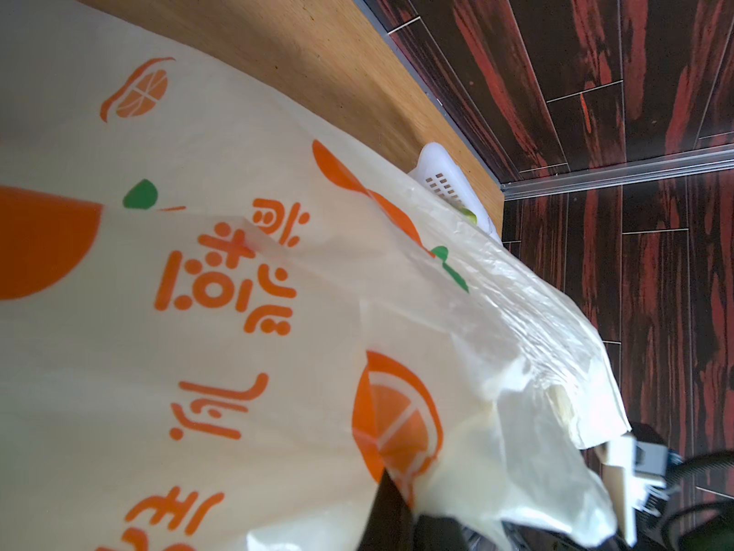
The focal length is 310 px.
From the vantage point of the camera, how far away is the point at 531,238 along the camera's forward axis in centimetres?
74.7

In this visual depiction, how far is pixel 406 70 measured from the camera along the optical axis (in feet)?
1.526

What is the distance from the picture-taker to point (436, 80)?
20.12 inches

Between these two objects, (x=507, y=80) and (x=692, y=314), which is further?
(x=692, y=314)

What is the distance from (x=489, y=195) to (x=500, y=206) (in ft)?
0.235

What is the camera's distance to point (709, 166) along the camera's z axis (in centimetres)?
52.5

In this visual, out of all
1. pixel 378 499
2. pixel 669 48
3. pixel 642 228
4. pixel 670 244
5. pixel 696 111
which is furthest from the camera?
pixel 642 228

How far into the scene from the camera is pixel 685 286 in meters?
0.523

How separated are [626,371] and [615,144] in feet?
1.418

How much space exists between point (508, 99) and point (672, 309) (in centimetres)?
49.8

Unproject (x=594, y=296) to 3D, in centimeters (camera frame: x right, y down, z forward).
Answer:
(51.0, 4.5, 62.6)

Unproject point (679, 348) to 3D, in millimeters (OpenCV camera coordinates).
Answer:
(600, 131, 512)

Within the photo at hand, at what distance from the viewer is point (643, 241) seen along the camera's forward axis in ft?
1.914

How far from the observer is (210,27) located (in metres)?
0.273

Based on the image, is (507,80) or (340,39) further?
(507,80)

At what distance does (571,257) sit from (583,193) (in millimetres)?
149

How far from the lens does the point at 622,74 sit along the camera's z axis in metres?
0.413
